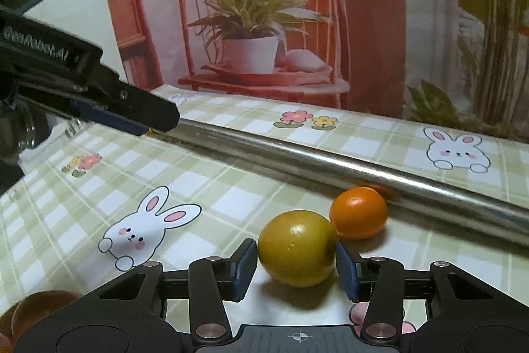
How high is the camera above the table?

Approximately 15.5 cm.

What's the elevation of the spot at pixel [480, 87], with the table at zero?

Approximately 0.0 cm.

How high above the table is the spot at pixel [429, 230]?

Approximately 0.0 cm.

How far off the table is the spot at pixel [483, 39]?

Approximately 8.9 cm.

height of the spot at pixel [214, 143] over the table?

Approximately 1.6 cm.

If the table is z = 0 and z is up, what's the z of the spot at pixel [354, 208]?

Approximately 2.7 cm.

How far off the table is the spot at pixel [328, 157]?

Approximately 2.7 cm.

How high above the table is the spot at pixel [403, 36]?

Approximately 7.0 cm.

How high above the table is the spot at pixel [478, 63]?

Approximately 4.4 cm.

